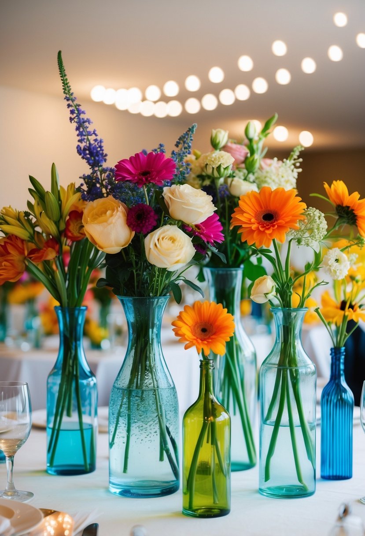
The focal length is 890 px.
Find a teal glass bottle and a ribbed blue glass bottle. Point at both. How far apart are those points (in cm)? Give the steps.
Teal glass bottle: at (143, 408), depth ~ 118.2 cm
Ribbed blue glass bottle: at (337, 423), depth ~ 125.0 cm
Gap across the image ~ 27.1 cm
Depth gap = 125.0 - 118.2 = 6.8 cm
Total distance = sqrt(gap across the image**2 + depth gap**2) = sqrt(27.1**2 + 6.8**2) = 27.9 cm
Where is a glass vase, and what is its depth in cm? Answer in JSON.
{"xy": [236, 369], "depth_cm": 132.1}
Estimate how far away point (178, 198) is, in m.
1.138
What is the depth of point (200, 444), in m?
1.116
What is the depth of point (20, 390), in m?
1.166
